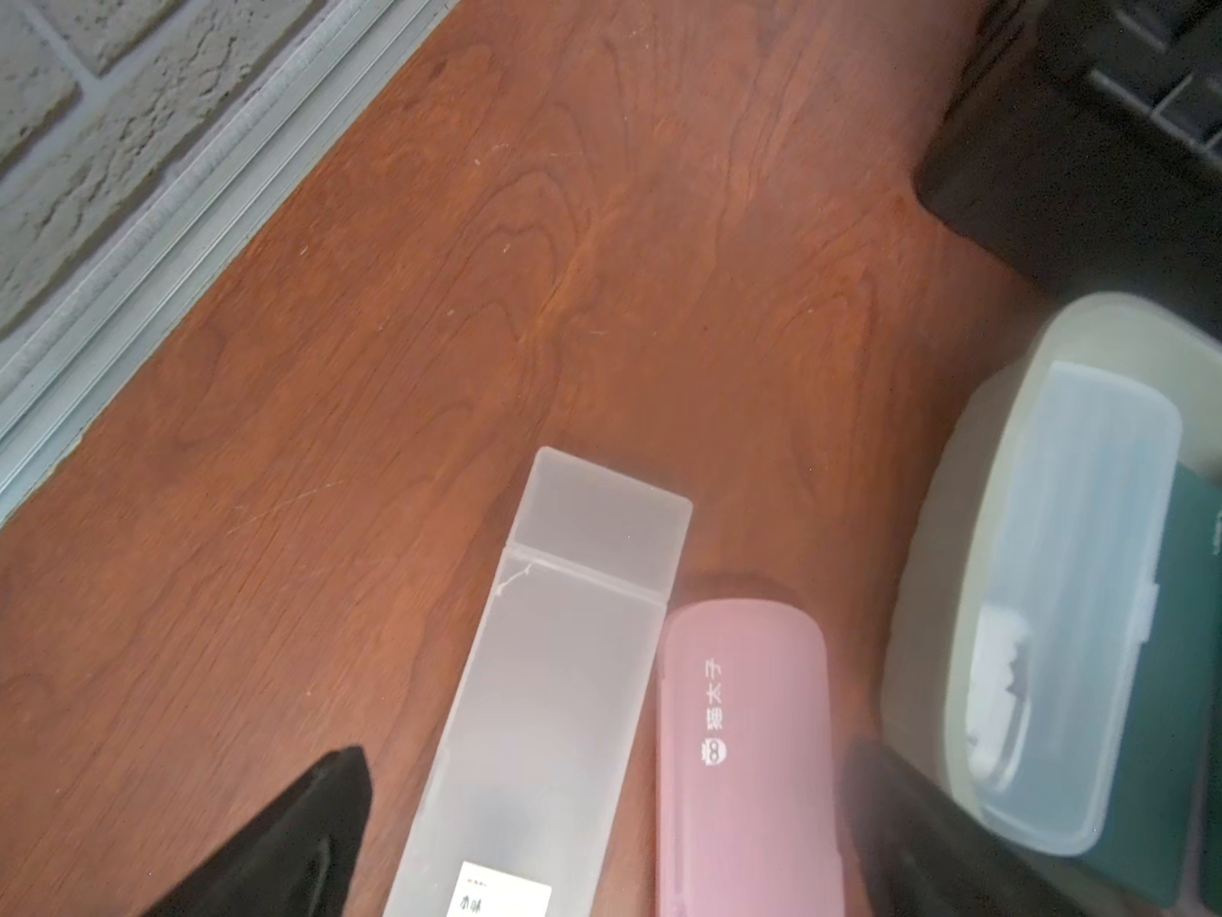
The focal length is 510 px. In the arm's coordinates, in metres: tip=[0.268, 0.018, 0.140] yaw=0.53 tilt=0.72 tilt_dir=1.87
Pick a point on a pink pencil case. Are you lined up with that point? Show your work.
Pink pencil case: pixel (746, 785)
Where the gripper would land if lowered vertically: (556, 677)
Offset right in the picture ≈ 0.081 m
Offset up in the picture ≈ -0.043 m
Picture right, in the arm's axes = (cos(yaw), sin(yaw)) = (cos(0.53), sin(0.53)) = (0.863, 0.506)
Picture up, in the arm's axes = (-sin(yaw), cos(yaw)) = (-0.506, 0.863)
Move = offset right · picture right + offset up · picture up = 0.081 · (0.863, 0.506) + (-0.043) · (-0.506, 0.863) = (0.092, 0.004) m
Goal = tip + move = (0.268, 0.018) + (0.092, 0.004) = (0.360, 0.022) m
Distance to move = √(0.092² + 0.004²) = 0.092 m
Lined up (within 0.02 m)? 0.092 ≥ 0.02, so no
